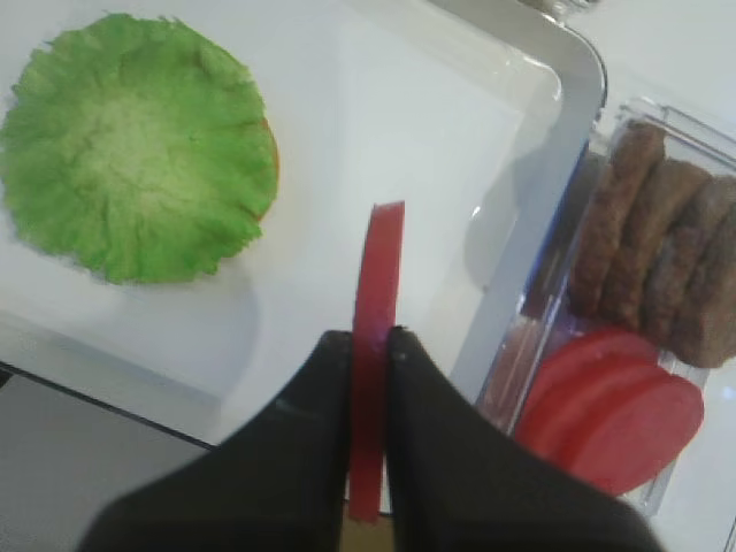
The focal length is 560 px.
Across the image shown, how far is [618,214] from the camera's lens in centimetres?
23.3

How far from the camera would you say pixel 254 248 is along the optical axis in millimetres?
278

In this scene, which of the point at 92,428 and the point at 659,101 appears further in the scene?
the point at 659,101

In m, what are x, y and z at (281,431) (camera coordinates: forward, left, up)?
(0.077, 0.012, -0.024)

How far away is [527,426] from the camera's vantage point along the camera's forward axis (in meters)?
0.263

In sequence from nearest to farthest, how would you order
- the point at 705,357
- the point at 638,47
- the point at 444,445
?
the point at 444,445 → the point at 705,357 → the point at 638,47

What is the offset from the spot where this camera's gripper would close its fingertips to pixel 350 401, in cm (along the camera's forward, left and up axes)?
(-1.7, 0.4, -0.2)

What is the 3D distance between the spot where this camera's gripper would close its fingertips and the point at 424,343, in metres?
0.175

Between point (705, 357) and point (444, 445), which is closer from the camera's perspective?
point (444, 445)

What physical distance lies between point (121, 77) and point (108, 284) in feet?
0.310

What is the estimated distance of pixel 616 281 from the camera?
254 millimetres

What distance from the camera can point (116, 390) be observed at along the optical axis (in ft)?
0.875

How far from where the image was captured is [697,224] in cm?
25.4

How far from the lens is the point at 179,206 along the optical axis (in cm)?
25.5

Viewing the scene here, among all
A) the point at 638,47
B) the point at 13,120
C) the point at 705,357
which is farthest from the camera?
the point at 638,47

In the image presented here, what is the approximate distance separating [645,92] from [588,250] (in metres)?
0.135

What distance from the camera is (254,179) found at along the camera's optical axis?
258mm

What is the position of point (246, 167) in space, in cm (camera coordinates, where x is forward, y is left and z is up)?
(25.8, 5.7, 4.2)

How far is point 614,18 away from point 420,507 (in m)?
0.325

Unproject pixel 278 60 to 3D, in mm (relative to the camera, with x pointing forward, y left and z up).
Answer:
(280, 46, 99)

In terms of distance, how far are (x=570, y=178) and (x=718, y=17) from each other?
5.83 inches

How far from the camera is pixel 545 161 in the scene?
302 mm

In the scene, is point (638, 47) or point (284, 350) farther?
point (638, 47)

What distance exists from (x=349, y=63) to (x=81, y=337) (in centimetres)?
18.5

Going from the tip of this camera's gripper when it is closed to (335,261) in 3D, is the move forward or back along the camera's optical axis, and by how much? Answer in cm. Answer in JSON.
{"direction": "forward", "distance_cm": 16.3}

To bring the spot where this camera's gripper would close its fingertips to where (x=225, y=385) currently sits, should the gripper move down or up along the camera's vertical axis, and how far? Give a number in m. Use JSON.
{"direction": "down", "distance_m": 0.037}

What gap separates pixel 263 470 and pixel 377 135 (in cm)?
24.1
